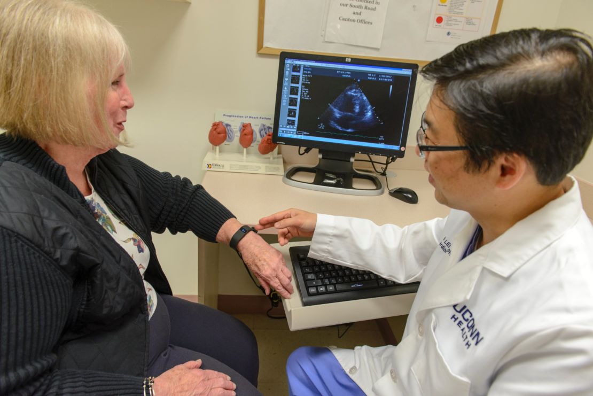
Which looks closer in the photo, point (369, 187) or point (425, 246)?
point (425, 246)

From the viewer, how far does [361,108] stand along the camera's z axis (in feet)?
4.89

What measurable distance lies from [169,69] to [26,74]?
0.90 meters

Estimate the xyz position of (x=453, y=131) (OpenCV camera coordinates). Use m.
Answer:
(0.27, -0.12, 0.65)

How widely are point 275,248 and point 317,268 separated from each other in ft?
0.50

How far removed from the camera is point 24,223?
0.64 metres

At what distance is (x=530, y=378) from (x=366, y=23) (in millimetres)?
1365

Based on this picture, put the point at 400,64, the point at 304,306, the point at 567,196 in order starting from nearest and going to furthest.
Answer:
the point at 567,196 < the point at 304,306 < the point at 400,64

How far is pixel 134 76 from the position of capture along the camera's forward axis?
154 cm

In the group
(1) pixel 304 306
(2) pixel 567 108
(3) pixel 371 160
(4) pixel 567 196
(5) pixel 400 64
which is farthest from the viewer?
(3) pixel 371 160

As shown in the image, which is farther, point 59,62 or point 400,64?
point 400,64

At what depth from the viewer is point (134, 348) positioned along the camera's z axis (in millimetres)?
895

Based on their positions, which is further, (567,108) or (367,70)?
(367,70)

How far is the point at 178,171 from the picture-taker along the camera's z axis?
5.69 feet

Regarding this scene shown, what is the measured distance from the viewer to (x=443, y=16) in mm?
1538

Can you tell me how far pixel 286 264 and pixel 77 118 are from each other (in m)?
0.63

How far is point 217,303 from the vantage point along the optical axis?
2.00 m

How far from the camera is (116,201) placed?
96cm

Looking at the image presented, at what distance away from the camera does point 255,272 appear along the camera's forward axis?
43.1 inches

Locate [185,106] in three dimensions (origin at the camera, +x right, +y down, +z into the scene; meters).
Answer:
(-0.48, -0.40, 1.62)

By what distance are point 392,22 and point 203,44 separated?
78 cm

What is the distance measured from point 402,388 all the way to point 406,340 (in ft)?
0.34

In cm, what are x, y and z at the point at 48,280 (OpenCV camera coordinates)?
(-44, 15, 66)
